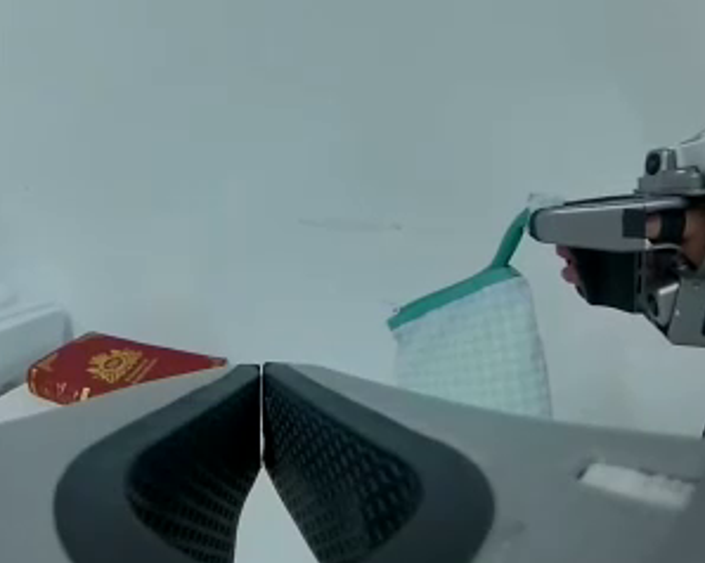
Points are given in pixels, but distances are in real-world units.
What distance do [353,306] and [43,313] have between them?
582 mm

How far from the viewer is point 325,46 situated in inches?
19.62

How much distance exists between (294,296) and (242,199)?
0.184 meters

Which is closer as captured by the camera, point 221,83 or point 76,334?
point 221,83

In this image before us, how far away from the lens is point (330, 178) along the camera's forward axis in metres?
0.553

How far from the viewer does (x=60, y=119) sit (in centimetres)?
50.5

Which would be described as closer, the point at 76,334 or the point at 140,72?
the point at 140,72

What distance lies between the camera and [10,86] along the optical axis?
0.476 metres

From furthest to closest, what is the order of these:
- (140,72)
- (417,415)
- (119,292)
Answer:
1. (119,292)
2. (140,72)
3. (417,415)

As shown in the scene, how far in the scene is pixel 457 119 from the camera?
0.536 metres

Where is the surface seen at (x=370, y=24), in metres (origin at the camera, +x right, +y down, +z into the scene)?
(0.048, -0.411, 0.492)

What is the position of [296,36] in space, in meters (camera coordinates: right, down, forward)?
(-0.077, -0.399, 0.492)

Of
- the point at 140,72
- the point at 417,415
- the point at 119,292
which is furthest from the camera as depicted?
the point at 119,292

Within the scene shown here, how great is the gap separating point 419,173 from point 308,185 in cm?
17.8

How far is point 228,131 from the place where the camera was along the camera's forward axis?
0.527 meters

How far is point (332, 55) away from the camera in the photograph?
19.81 inches

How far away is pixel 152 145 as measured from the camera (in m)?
0.528

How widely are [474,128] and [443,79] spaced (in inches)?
3.70

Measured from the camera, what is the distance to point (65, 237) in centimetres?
56.3

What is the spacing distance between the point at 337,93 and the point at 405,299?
13.83 inches

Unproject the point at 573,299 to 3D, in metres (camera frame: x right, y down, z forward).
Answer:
(0.383, 0.045, 0.617)

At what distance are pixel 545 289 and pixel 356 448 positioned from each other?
620 millimetres

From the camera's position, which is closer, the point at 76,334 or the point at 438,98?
the point at 438,98
